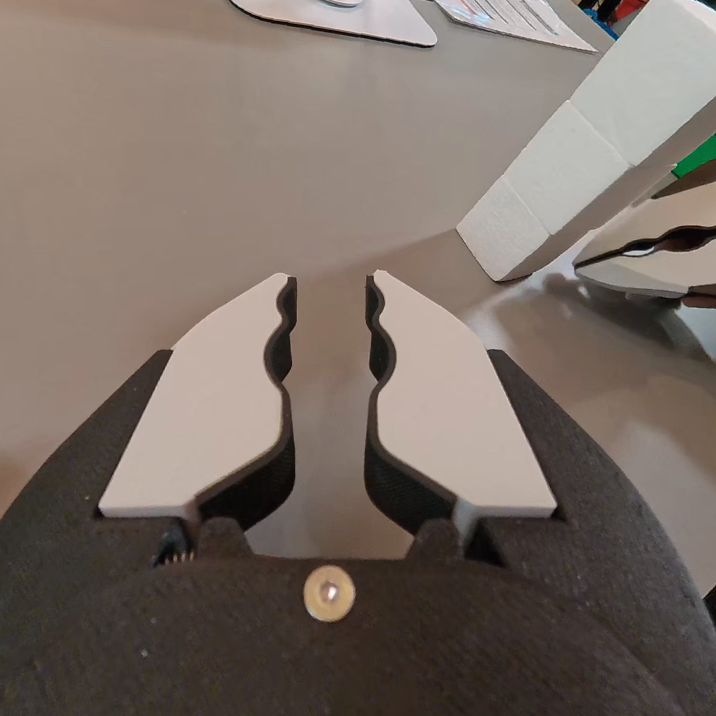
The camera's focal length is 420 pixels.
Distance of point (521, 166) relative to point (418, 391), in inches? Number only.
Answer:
8
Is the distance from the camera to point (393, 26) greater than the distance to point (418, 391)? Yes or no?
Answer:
yes
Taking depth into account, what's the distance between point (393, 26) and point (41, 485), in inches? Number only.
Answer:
19
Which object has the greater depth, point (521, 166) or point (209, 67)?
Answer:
point (209, 67)
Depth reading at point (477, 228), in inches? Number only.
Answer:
11
